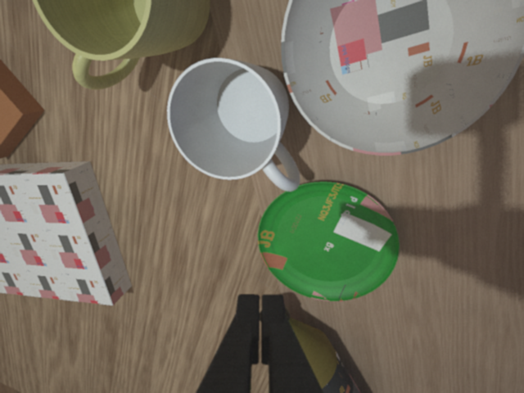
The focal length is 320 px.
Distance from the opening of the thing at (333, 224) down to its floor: 1 cm
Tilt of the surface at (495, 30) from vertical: 35 degrees
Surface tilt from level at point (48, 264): 0 degrees
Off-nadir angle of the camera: 29 degrees
